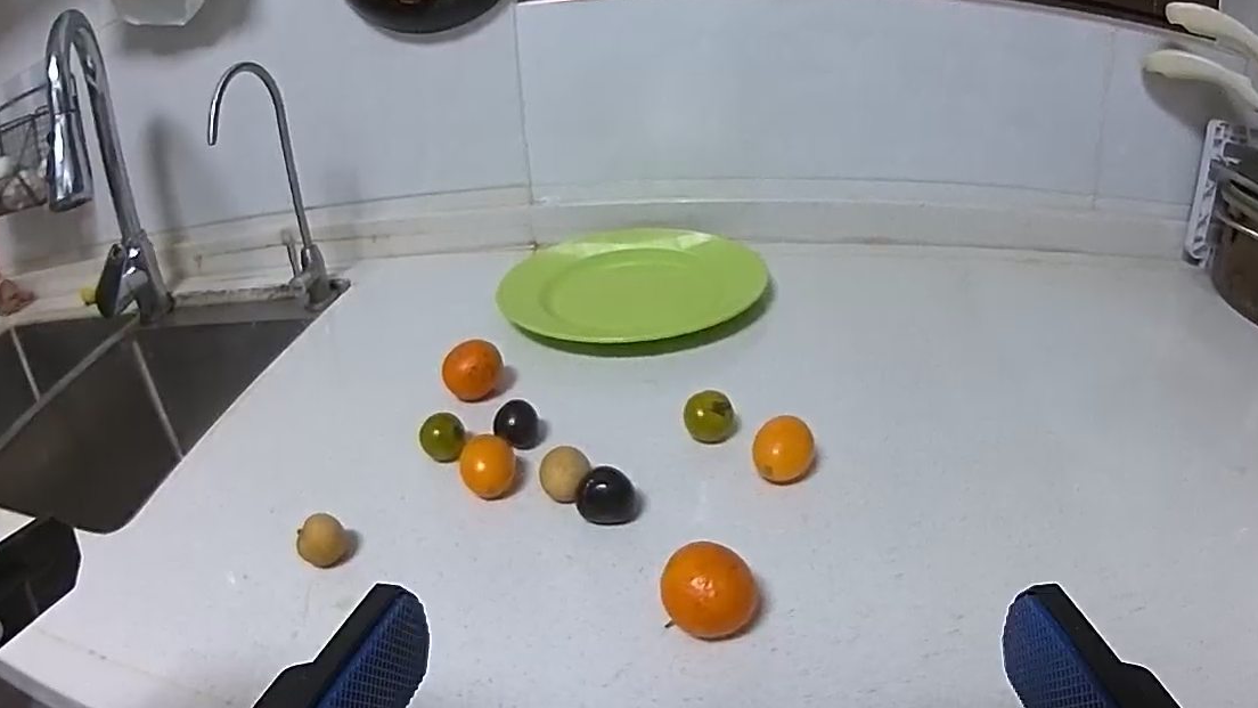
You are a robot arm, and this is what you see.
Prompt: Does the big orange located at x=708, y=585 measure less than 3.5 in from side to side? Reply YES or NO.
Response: YES

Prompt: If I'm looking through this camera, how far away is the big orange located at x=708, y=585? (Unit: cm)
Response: 26.9 cm or so.

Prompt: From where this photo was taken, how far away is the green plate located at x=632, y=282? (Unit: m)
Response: That's 0.581 m.

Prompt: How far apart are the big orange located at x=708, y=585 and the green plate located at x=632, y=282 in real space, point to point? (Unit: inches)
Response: Best guess: 14.1 in.

